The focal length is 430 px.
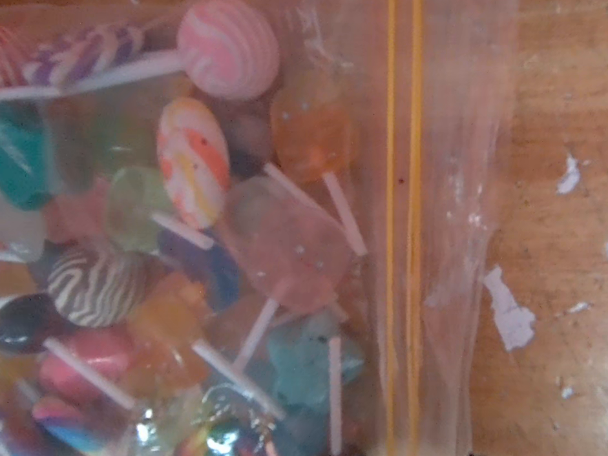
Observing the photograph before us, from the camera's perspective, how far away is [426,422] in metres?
0.105

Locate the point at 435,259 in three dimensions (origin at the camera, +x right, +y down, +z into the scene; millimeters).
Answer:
(32, 7, 99)

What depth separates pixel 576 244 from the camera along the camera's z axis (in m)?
0.088

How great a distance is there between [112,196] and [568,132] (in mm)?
112

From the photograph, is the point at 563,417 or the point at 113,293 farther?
the point at 113,293

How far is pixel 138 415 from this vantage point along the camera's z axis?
4.98 inches

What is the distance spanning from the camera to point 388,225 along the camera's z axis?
0.102m

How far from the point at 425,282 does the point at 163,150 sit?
0.070 metres

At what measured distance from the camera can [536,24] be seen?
3.37 inches

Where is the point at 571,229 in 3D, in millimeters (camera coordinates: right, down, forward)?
(61, 0, 88)

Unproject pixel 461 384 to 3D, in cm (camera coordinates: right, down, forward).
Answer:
(3.9, 3.7, 10.2)

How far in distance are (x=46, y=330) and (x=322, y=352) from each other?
0.073 m

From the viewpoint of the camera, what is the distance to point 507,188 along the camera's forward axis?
93mm

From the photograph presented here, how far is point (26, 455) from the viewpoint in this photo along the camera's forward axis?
13.3 centimetres

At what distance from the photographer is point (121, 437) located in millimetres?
128

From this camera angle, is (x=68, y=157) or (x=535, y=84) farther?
(x=68, y=157)

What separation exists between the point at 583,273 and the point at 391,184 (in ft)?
0.160

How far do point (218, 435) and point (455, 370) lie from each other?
2.46 inches

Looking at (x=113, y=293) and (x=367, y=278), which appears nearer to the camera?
(x=367, y=278)

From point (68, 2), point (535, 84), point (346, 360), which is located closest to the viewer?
point (535, 84)

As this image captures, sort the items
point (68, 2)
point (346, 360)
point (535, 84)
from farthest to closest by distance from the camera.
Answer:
point (68, 2) → point (346, 360) → point (535, 84)

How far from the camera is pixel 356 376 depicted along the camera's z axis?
10.8 centimetres

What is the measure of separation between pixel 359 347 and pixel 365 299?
1.2 centimetres
